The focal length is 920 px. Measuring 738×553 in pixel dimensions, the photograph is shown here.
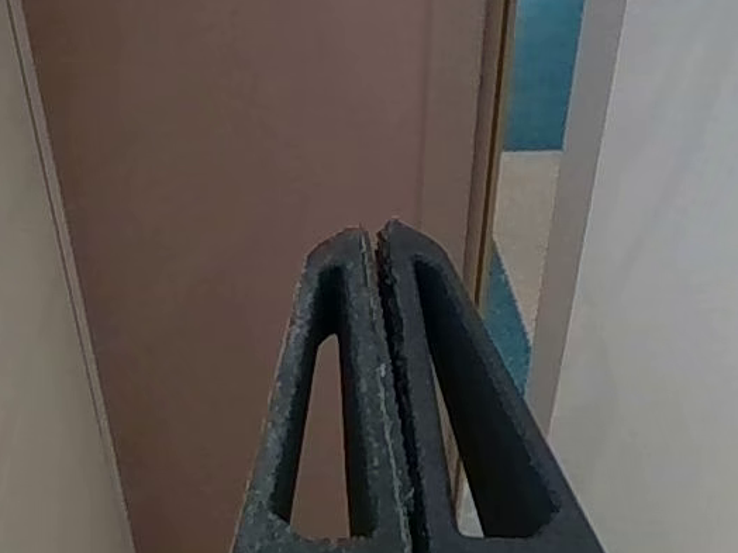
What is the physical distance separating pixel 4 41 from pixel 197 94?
0.18 metres

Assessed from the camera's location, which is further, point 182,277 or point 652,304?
point 182,277

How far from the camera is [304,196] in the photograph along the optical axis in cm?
71.2

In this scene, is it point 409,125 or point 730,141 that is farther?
point 409,125

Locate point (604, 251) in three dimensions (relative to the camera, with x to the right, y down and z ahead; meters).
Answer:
(0.143, -0.016, 0.575)

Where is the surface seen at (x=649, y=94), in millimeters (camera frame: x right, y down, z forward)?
(153, -100, 520)

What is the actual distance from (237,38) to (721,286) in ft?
1.18

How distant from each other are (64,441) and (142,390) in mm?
220

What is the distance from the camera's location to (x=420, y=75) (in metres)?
0.67

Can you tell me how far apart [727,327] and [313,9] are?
1.144ft

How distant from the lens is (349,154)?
2.284 feet

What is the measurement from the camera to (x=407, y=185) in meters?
0.72

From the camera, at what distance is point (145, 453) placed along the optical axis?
0.85m

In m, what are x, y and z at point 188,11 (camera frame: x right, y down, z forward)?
(-0.124, -0.180, 0.619)

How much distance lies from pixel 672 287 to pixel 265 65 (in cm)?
31.2

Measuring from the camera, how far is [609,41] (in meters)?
0.51

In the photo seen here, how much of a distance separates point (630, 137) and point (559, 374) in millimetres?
174

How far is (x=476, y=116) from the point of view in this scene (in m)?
0.67

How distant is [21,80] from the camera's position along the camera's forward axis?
52.2cm

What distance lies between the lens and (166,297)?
0.75 metres
